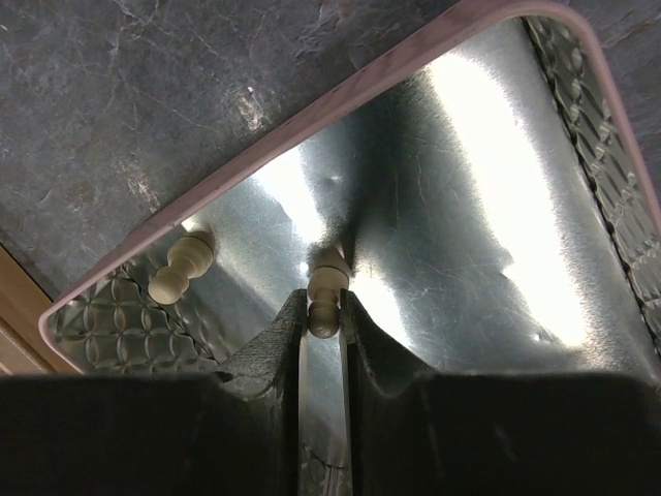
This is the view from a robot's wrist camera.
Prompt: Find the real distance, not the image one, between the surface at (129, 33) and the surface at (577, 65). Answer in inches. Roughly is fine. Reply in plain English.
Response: roughly 5 inches

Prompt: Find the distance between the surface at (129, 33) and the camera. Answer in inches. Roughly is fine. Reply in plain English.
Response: The depth is 5 inches.

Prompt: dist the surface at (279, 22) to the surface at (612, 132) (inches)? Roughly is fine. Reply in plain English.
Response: My estimate is 4 inches.

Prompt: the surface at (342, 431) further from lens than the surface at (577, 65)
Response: yes

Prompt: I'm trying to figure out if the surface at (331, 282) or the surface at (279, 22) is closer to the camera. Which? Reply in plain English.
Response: The surface at (279, 22) is closer to the camera.

